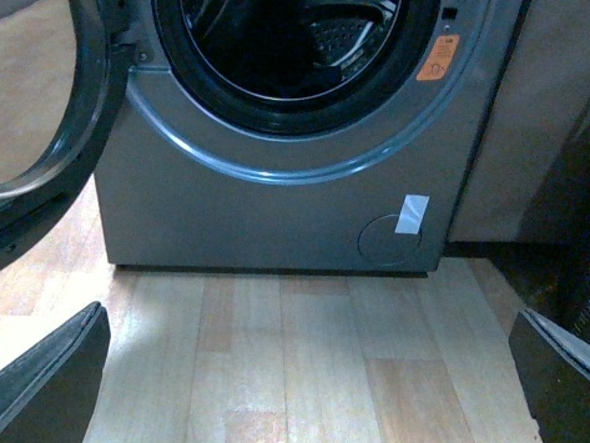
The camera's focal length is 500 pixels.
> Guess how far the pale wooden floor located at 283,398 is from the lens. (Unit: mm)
~748 mm
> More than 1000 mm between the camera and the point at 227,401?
nope
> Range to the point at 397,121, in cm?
~79.7 cm
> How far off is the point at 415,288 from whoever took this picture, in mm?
~977 mm
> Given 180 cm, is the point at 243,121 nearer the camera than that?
yep
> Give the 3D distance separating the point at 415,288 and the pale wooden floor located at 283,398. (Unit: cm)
~36.6 cm
